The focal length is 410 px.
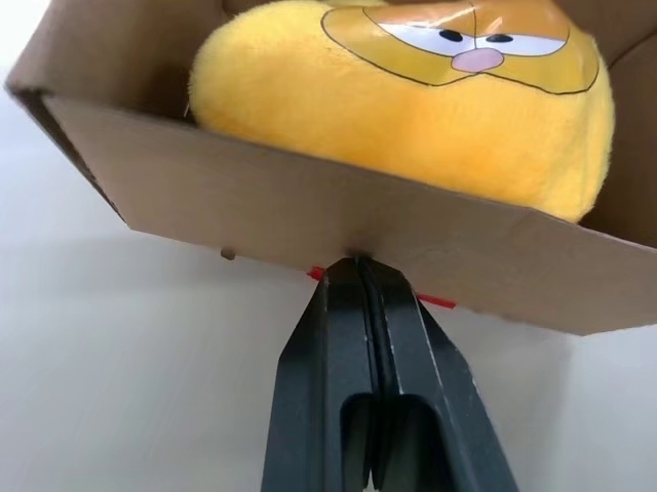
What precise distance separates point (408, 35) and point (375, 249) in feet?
0.170

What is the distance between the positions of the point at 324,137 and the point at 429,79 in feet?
0.088

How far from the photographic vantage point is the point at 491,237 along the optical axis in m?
0.082

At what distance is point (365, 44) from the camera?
9.0 centimetres

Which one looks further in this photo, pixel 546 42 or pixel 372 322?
pixel 546 42

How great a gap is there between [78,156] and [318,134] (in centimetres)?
4.6

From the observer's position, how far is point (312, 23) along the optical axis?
0.300 feet

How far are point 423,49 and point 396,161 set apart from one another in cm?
3.0

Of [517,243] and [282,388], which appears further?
[517,243]

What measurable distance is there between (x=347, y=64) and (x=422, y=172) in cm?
2.9

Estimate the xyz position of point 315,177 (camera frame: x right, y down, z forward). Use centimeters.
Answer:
(-0.2, -1.3, 7.6)

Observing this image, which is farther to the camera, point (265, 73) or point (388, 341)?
point (265, 73)

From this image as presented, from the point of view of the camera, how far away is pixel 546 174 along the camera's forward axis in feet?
0.282

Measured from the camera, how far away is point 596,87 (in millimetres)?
98

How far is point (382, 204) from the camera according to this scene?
3.10 inches

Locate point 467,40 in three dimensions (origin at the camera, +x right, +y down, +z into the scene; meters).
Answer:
(0.035, -0.052, 0.099)

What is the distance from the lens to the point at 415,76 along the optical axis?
0.286ft

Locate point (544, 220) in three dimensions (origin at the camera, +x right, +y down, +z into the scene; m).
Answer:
(0.040, -0.005, 0.074)

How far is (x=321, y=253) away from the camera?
9.9 cm

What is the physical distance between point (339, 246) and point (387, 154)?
0.078 feet

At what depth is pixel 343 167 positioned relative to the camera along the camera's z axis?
7.2 centimetres
